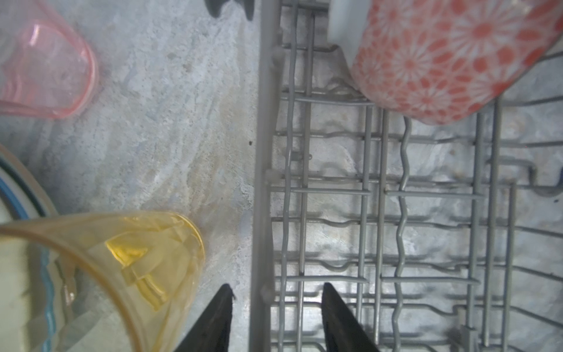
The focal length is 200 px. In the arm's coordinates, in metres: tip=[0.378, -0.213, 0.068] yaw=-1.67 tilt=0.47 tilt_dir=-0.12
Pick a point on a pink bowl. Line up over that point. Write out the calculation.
Pink bowl: pixel (448, 56)
Spot straight below the gripper: (274, 254)
Gap right in the picture ≈ 0.061 m
Gap up in the picture ≈ 0.093 m
Picture right, in the arm's axes = (cos(yaw), sin(yaw)) = (cos(-1.67), sin(-1.67)) = (-0.099, -0.995)
Picture up, in the arm's axes = (-sin(yaw), cos(yaw)) = (0.995, -0.099)
Move = gap right · picture right + gap up · picture up = 0.061 · (-0.099, -0.995) + 0.093 · (0.995, -0.099) = (0.086, -0.070) m
New position = tip + move = (0.378, -0.213) + (0.086, -0.070) = (0.464, -0.283) m
Distance to move = √(0.086² + (-0.070)²) = 0.111 m
Already lined up (within 0.02 m)? 0.111 ≥ 0.02, so no
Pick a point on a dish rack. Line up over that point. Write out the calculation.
Dish rack: pixel (458, 296)
Spot straight below the gripper: (274, 254)
Gap right in the picture ≈ 0.142 m
Gap up in the picture ≈ -0.032 m
Picture right, in the arm's axes = (cos(yaw), sin(yaw)) = (cos(-1.67), sin(-1.67)) = (-0.099, -0.995)
Picture up, in the arm's axes = (-sin(yaw), cos(yaw)) = (0.995, -0.099)
Move = gap right · picture right + gap up · picture up = 0.142 · (-0.099, -0.995) + (-0.032) · (0.995, -0.099) = (-0.046, -0.138) m
New position = tip + move = (0.378, -0.213) + (-0.046, -0.138) = (0.332, -0.351) m
Distance to move = √((-0.046)² + (-0.138)²) = 0.145 m
Already lined up (within 0.02 m)? 0.145 ≥ 0.02, so no
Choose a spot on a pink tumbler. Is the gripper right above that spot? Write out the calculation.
Pink tumbler: pixel (47, 60)
Spot straight below the gripper: (274, 254)
Gap right in the picture ≈ -0.161 m
Gap up in the picture ≈ 0.132 m
Picture right, in the arm's axes = (cos(yaw), sin(yaw)) = (cos(-1.67), sin(-1.67)) = (-0.099, -0.995)
Picture up, in the arm's axes = (-sin(yaw), cos(yaw)) = (0.995, -0.099)
Move = gap right · picture right + gap up · picture up = -0.161 · (-0.099, -0.995) + 0.132 · (0.995, -0.099) = (0.147, 0.147) m
New position = tip + move = (0.378, -0.213) + (0.147, 0.147) = (0.525, -0.066) m
Distance to move = √(0.147² + 0.147²) = 0.208 m
Lined up (within 0.02 m)? 0.208 ≥ 0.02, so no
